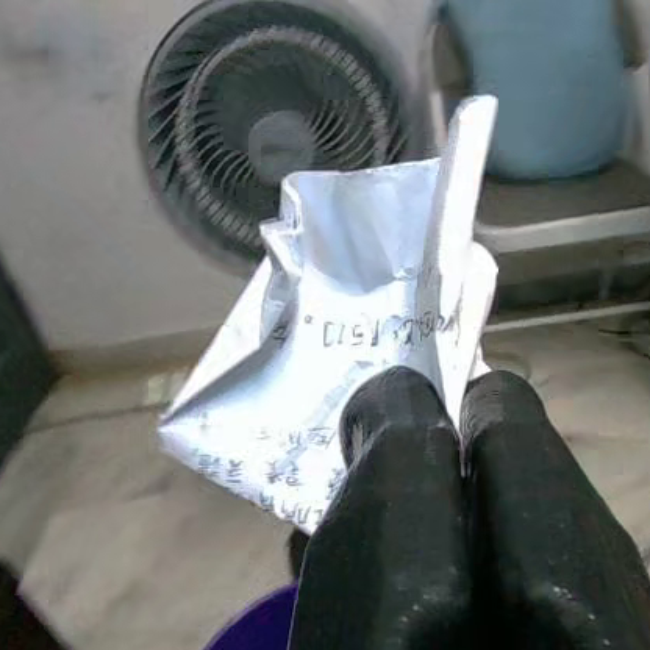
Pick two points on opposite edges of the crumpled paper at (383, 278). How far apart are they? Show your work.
Physical size ≈ 8.0 cm
Endpoints: (266, 509), (476, 96)
Apparent size = √((476 − 266)² + (509 − 96)²) = 463 px
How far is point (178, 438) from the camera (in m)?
0.122
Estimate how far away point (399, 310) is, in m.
0.125
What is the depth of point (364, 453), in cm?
7.2
